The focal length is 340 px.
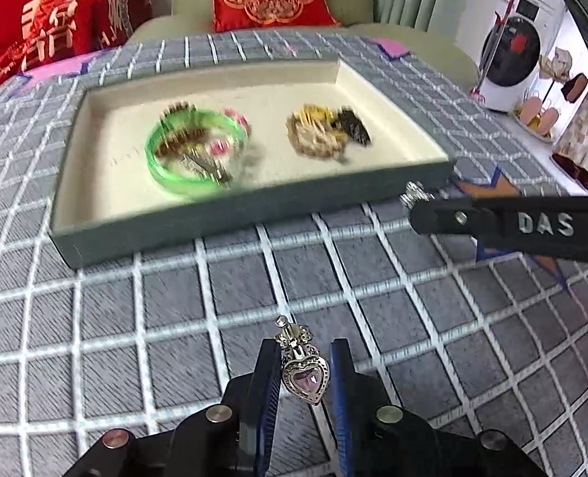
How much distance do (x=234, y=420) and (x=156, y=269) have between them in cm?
13.3

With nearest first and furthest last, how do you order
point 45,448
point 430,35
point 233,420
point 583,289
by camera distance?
point 233,420 < point 45,448 < point 583,289 < point 430,35

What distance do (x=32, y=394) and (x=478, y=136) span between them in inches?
18.79

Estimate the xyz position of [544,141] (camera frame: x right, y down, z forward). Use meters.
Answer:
(1.705, -0.703, 1.795)

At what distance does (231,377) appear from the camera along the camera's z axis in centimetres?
15.0

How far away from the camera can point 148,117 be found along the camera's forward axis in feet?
0.95

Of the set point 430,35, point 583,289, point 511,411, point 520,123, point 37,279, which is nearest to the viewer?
point 511,411

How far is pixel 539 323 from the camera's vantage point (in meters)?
0.19

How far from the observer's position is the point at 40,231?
0.634 ft

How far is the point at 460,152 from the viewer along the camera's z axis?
317mm

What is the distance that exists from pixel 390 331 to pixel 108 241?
0.17 m

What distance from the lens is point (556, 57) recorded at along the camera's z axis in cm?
146.1

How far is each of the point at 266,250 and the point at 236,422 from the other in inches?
5.34

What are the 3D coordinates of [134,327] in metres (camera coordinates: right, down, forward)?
(-0.085, 0.046, 0.160)

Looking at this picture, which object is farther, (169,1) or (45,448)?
(169,1)

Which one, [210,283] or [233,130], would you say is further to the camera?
[233,130]

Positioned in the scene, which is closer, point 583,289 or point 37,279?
point 37,279

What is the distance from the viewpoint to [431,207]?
0.17m

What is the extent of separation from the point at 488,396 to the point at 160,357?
178 mm

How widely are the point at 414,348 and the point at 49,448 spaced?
0.660ft

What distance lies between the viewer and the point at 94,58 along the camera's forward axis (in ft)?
1.39

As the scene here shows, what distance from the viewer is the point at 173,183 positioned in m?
0.21

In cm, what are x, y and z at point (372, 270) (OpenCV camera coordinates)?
(4.8, 1.9, 20.2)
